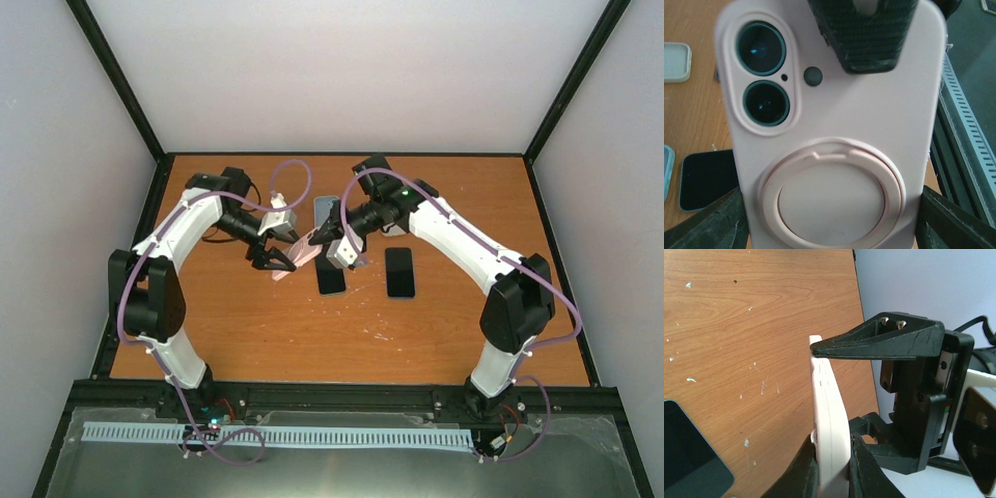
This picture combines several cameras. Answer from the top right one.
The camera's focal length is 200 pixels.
The gripper must shift which way to line up with the black phone at (x=708, y=178), left or right?
Left.
vertical distance from gripper axis to the white case at (x=675, y=63) (end-effector frame)?
1.1 in up.
Tell me whether the white case at (x=675, y=63) is left or right of the end effector.
Left.
If the end effector travels 4 in straight along where it's pointed, does it stop short of the black phone at (x=708, y=178)? (Y/N)
Y.
